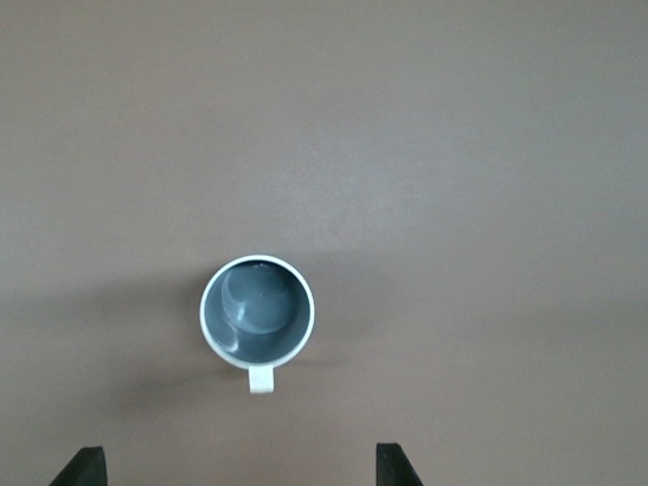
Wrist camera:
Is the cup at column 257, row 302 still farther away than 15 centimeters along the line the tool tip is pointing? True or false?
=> true
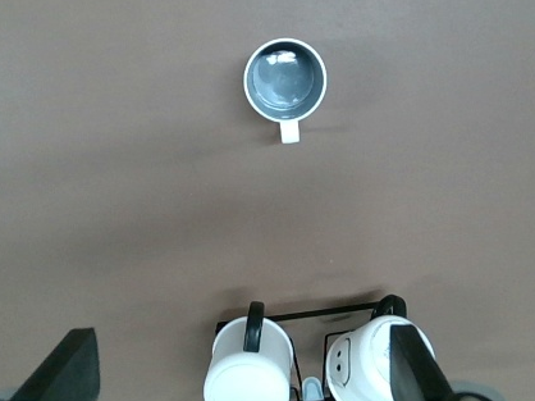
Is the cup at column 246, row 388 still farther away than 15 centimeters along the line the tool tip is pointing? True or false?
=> true
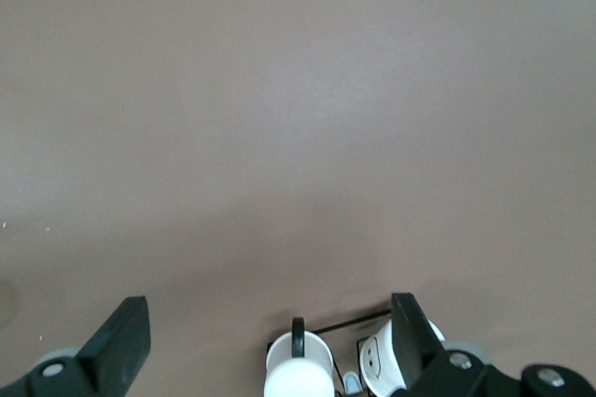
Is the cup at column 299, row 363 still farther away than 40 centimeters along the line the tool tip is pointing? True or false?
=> false
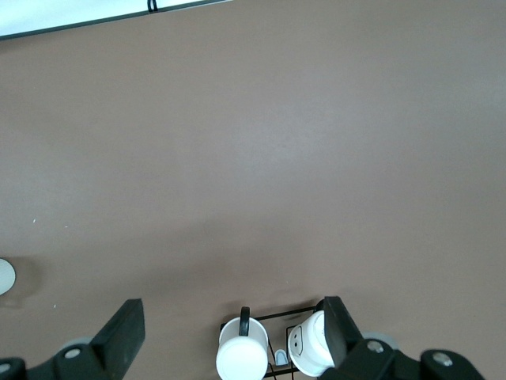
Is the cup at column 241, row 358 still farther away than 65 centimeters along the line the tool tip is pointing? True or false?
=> false
